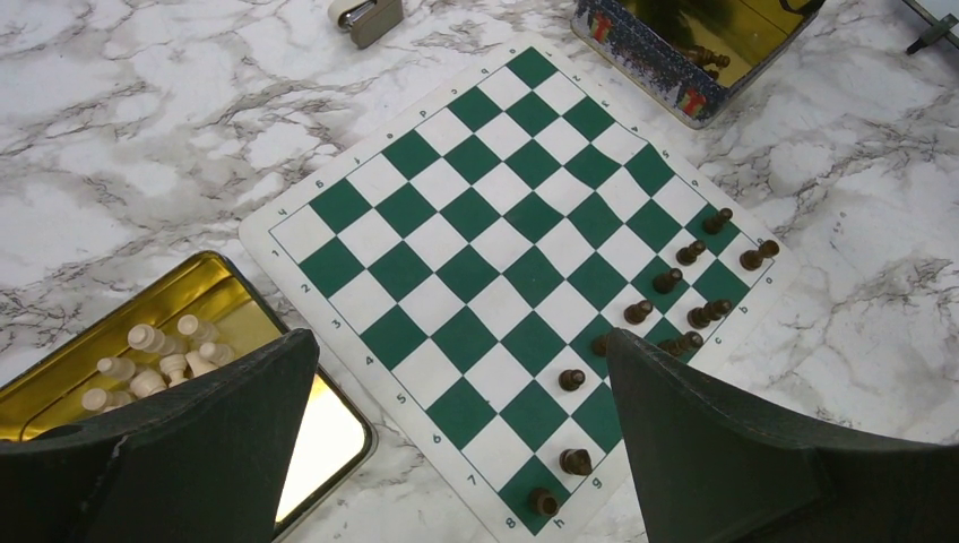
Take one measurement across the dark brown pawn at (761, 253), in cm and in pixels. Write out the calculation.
True size ~ 3.2 cm
Endpoints: (742, 265), (777, 245)
Apparent size = sqrt((777 - 742)**2 + (265 - 245)**2) = 40 px
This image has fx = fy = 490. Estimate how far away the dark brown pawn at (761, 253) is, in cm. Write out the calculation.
Distance = focal length * true size / apparent size = 490 * 3.2 / 40 = 39.2 cm
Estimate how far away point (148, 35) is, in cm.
43.5
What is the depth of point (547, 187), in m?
0.417
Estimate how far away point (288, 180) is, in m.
0.398
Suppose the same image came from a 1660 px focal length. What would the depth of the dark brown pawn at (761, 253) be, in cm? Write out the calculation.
Distance = focal length * true size / apparent size = 1660 * 3.2 / 40 = 132.8 cm
